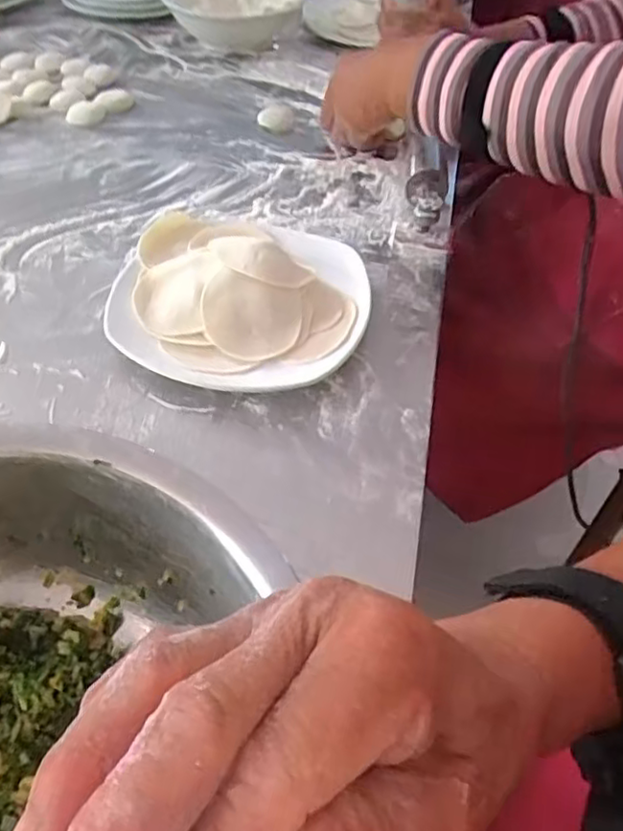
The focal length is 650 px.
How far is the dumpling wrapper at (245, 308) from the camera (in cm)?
44.2
